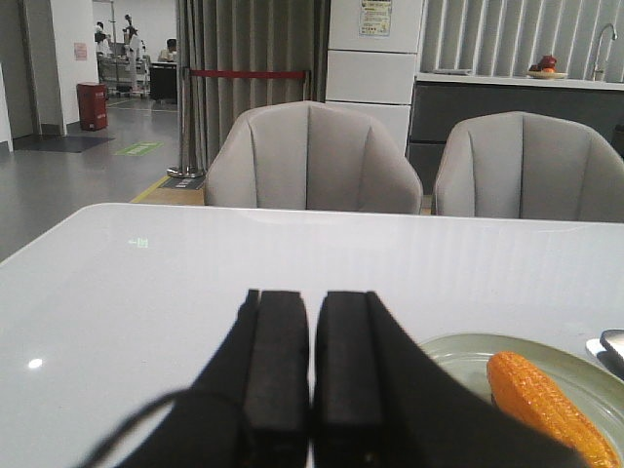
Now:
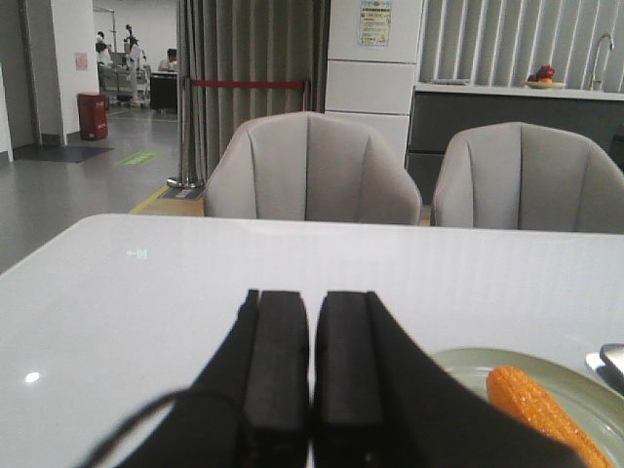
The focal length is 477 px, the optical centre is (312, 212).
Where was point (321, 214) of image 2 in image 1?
[322, 203]
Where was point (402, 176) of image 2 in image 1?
[403, 166]
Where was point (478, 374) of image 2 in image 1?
[478, 359]
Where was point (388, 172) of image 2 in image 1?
[389, 161]
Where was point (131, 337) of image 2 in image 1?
[132, 324]
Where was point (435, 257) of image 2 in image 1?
[436, 246]
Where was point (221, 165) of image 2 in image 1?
[222, 154]
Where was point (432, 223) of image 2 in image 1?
[433, 212]
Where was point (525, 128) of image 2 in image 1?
[526, 117]
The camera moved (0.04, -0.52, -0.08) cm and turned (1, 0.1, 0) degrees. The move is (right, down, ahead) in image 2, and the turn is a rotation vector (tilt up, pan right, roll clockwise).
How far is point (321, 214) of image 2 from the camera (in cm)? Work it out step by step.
In image 1: (322, 203)
Lens distortion: small
Corrected for the turn = (322, 203) rotated by (-1, -0.1, 0) degrees = (321, 211)
Disparity in y = 211 - 214 = -3 px, too small to triangulate
Depth ≈ 116.7 cm
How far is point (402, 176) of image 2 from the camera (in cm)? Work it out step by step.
In image 1: (403, 166)
Lens distortion: small
Corrected for the turn = (403, 166) rotated by (-1, -0.1, 0) degrees = (402, 174)
Disparity in y = 174 - 176 = -2 px, too small to triangulate
Depth ≈ 109.5 cm
